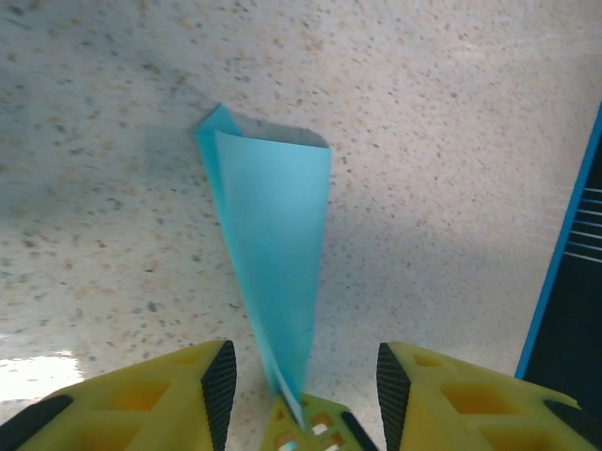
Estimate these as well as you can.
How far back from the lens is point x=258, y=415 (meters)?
0.207 m.
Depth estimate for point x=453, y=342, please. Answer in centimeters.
36.9 cm.
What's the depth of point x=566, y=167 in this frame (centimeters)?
49.3 cm.
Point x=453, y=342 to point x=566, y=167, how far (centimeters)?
31.1 cm.
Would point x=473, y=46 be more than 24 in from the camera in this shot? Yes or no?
No.
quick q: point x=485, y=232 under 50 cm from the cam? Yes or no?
Yes.
